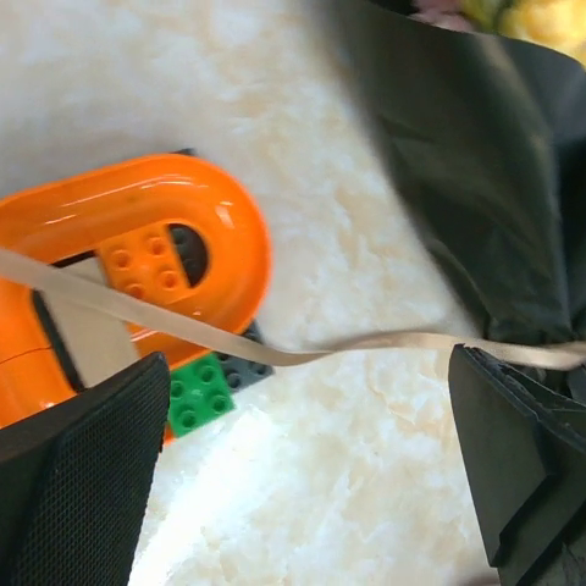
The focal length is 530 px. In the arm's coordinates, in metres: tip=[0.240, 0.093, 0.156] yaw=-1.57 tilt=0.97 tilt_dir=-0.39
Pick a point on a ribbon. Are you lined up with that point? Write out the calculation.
Ribbon: pixel (376, 344)
Going straight down, the gripper lands at: (202, 334)
Gap right in the image ≈ 0.122 m
Gap up in the image ≈ -0.013 m
Image right, in the arm's axes = (cos(yaw), sin(yaw)) = (cos(-1.57), sin(-1.57)) = (0.001, -1.000)
Image up, in the arm's axes = (-sin(yaw), cos(yaw)) = (1.000, 0.001)
Move = gap right * image right + gap up * image up = 0.122 * (0.001, -1.000) + (-0.013) * (1.000, 0.001) = (-0.013, -0.122) m
Goal = tip + move = (0.240, 0.093) + (-0.013, -0.122) = (0.227, -0.029) m
Length of the move = sqrt((-0.013)^2 + (-0.122)^2) = 0.123 m
Lined up (within 0.02 m)? 0.123 >= 0.02, so no
